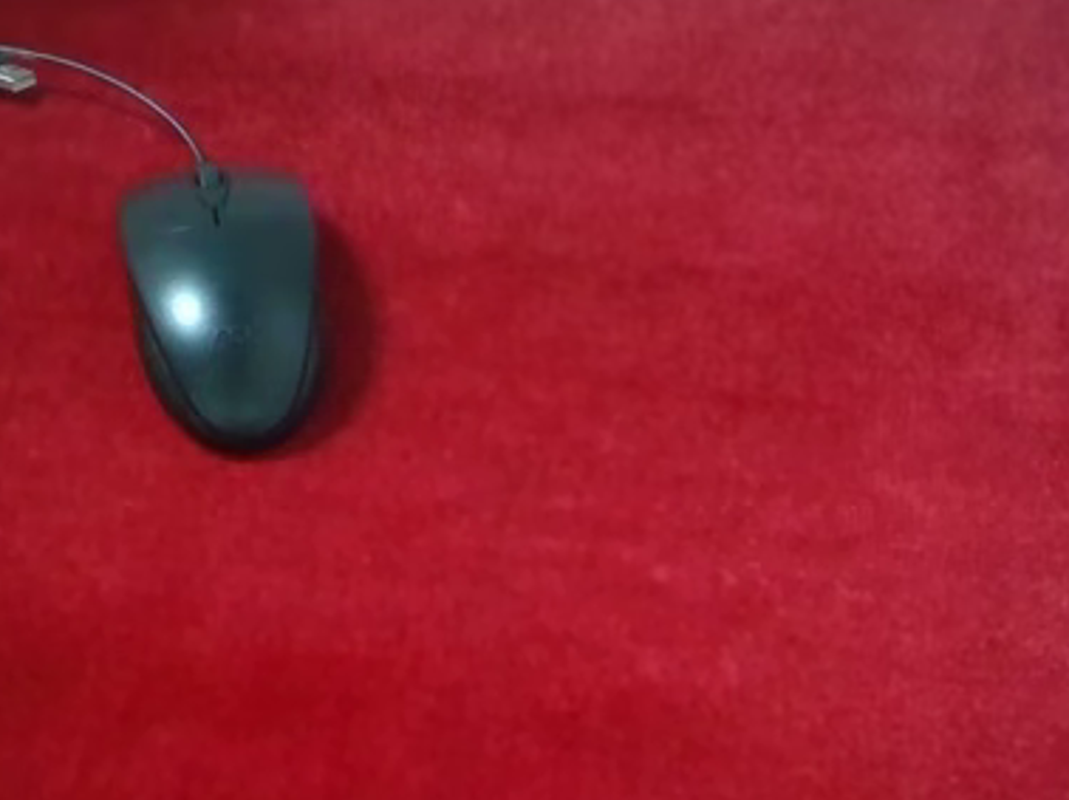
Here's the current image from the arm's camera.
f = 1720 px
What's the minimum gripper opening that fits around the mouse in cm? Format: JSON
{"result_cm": 5.0}
